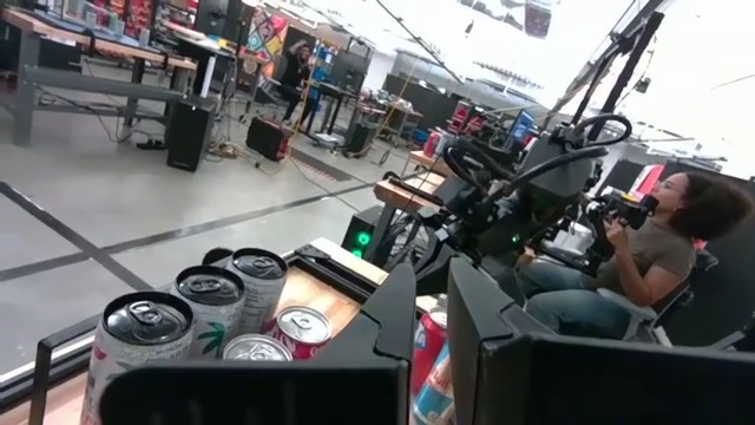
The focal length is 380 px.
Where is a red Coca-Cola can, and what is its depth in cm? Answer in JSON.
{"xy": [300, 328], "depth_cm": 35.3}
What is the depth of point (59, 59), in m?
3.083
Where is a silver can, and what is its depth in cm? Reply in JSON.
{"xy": [261, 267], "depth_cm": 36.5}
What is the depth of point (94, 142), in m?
3.320
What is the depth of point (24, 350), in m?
1.353
